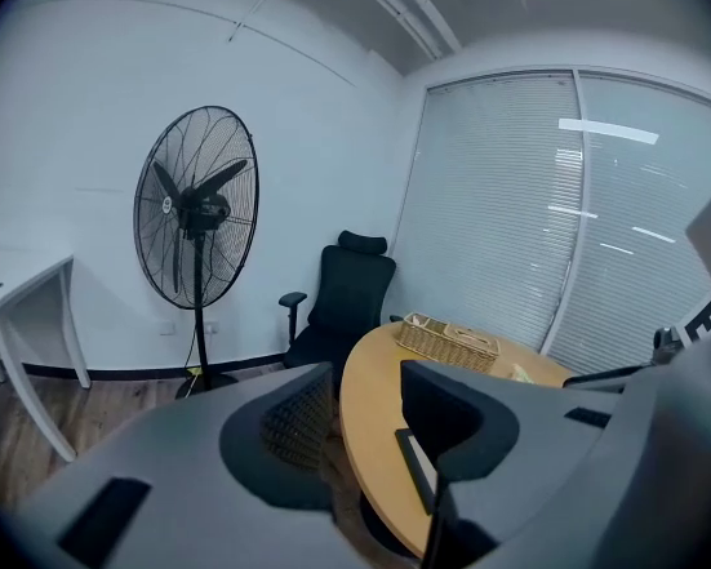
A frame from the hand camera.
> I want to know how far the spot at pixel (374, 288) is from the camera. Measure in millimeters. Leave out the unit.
1260
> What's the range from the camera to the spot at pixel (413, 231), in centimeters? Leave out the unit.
123.8
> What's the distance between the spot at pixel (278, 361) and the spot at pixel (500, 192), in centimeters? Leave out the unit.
182.0
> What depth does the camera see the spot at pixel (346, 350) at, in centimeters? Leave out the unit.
103.3
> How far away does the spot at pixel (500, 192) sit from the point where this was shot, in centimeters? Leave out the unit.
82.9
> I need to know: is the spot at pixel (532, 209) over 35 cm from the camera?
Yep.
